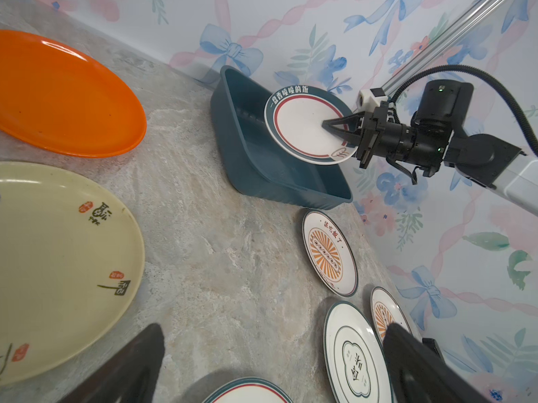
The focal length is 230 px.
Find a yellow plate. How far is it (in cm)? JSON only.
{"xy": [50, 248], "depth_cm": 19.1}
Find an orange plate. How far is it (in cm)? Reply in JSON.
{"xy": [34, 86], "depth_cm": 24.1}
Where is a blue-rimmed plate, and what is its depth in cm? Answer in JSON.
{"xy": [298, 106], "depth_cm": 44.8}
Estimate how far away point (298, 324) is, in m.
0.342
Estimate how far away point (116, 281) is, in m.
0.207
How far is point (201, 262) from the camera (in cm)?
28.0
